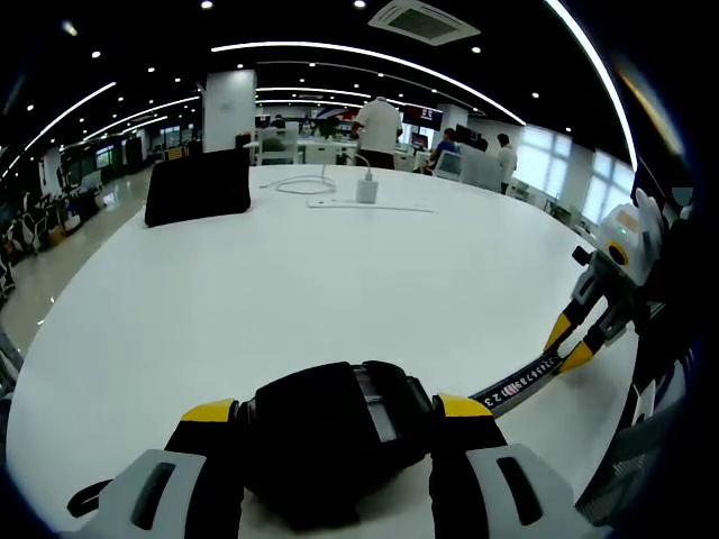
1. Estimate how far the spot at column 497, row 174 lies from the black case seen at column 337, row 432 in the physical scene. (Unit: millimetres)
Roughly 1922 mm.
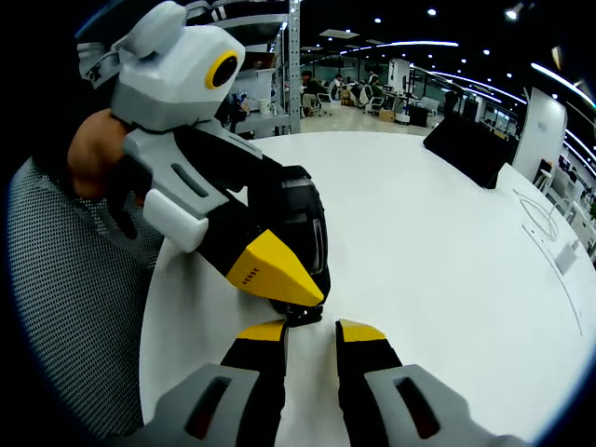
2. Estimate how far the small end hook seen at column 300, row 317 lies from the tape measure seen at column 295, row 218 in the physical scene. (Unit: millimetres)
Roughly 67 mm.
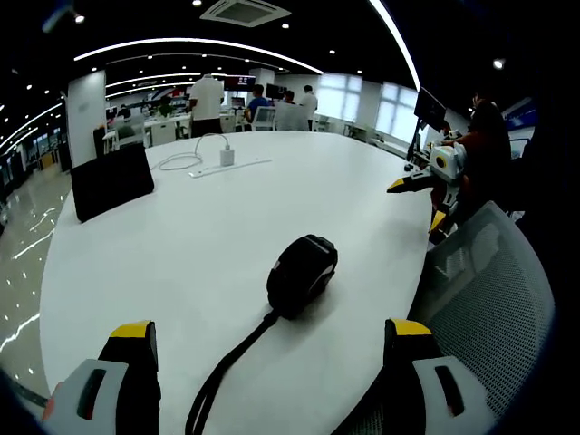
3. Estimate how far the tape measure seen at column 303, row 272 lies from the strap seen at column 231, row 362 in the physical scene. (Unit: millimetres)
Roughly 122 mm.
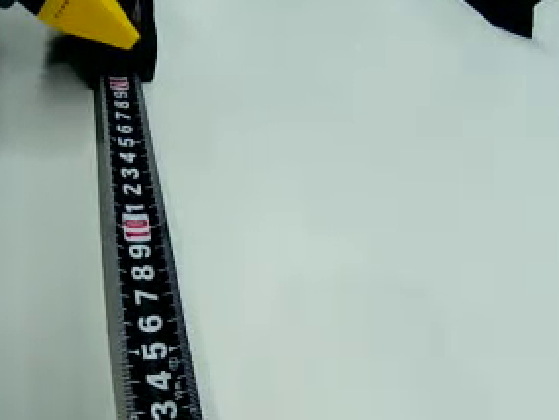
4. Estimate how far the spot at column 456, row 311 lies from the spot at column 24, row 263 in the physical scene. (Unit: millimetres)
Roughly 185 mm.
